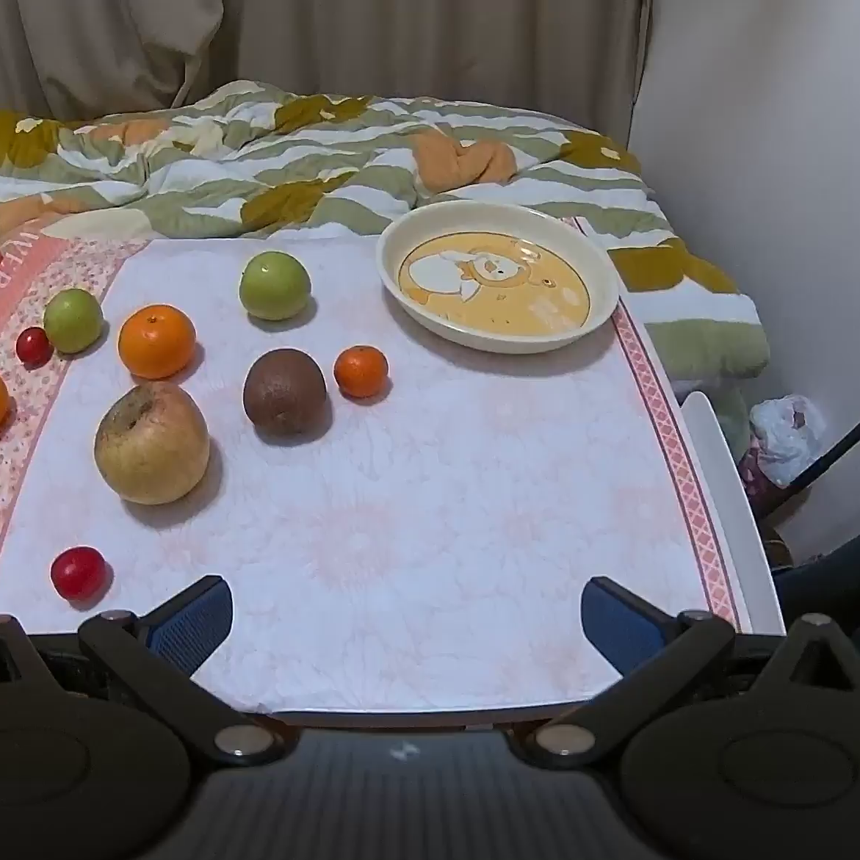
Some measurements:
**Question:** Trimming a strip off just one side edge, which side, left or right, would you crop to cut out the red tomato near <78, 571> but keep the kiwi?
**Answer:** left

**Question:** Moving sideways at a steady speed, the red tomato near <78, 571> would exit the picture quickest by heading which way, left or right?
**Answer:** left

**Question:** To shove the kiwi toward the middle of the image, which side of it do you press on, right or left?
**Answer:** left

